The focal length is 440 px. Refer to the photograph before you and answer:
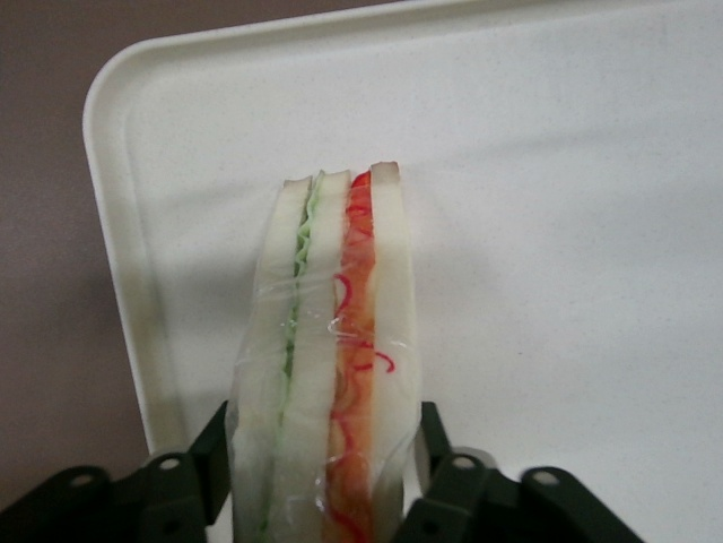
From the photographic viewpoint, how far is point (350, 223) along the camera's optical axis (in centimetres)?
15.7

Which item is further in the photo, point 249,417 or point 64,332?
point 64,332

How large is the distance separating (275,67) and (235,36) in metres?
0.018

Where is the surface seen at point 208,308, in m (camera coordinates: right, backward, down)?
(-0.067, -0.187, 0.013)

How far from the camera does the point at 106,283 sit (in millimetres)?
189

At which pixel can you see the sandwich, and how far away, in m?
(327, 384), 0.119 m

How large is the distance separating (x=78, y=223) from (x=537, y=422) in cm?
21.7

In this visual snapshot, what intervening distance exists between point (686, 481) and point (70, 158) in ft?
0.995

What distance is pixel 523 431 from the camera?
193mm

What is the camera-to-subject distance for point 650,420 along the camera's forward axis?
0.193 m

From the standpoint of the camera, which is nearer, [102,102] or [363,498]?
[363,498]

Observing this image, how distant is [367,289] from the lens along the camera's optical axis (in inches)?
5.41

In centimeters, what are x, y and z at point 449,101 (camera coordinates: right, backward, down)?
(3.4, -17.7, -7.1)

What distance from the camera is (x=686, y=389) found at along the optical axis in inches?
7.53

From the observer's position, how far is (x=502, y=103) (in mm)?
178

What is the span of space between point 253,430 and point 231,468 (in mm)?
13

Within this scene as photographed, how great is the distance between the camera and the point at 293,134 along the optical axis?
179 mm
